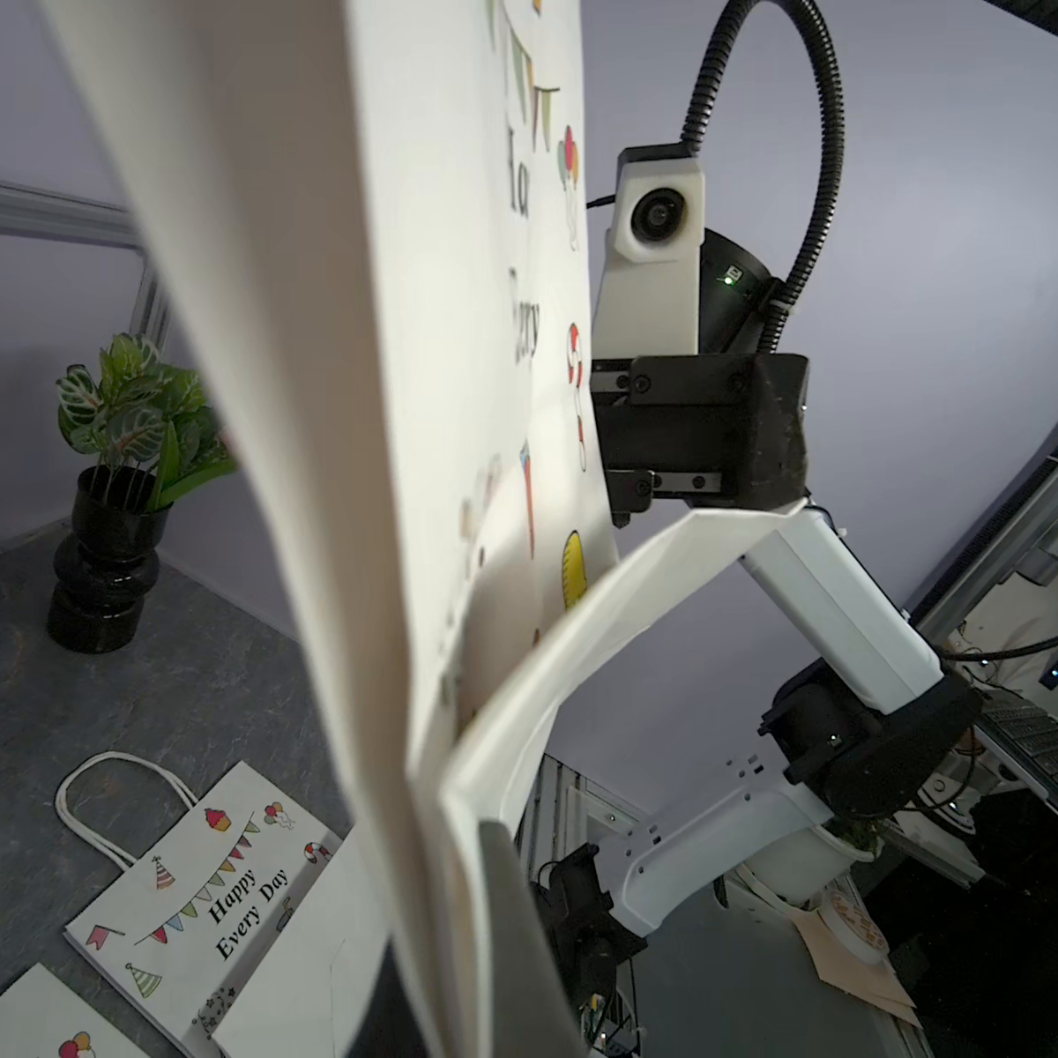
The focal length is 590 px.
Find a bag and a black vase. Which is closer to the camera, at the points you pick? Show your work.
Bag: pixel (183, 923), depth ≈ 48.5 cm
Black vase: pixel (107, 556), depth ≈ 62.3 cm
Compare the depths: 48.5 < 62.3
Closer: bag
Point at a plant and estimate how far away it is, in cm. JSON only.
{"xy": [136, 416], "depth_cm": 60.2}
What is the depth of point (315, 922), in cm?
51.6
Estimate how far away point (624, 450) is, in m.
0.256
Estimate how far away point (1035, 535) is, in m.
0.633
